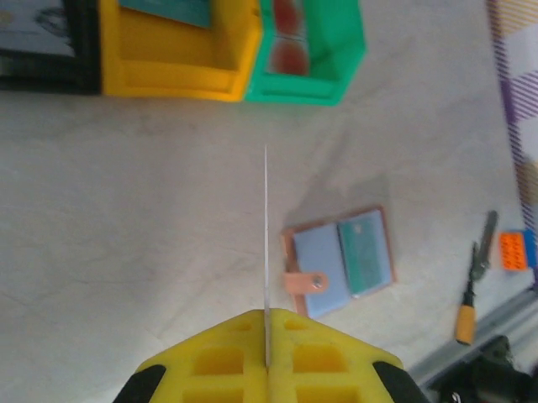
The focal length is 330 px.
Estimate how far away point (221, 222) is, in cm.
32.6
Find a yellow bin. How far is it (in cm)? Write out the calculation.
Location: (154, 67)
Edge pixels: (102, 50), (257, 50)
Apparent size = 257 - 102 = 155 px
Actual size ≈ 12.1 cm
Depth = focal length × actual size / apparent size = 330 × 12.1 / 155 = 25.8 cm
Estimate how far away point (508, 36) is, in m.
0.667
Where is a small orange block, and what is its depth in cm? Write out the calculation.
Location: (513, 243)
Edge pixels: (510, 232), (515, 271)
Apparent size = √((515 - 510)² + (271 - 232)²) = 39 px
Actual size ≈ 6.6 cm
Depth = focal length × actual size / apparent size = 330 × 6.6 / 39 = 55.8 cm
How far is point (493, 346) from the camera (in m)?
0.531
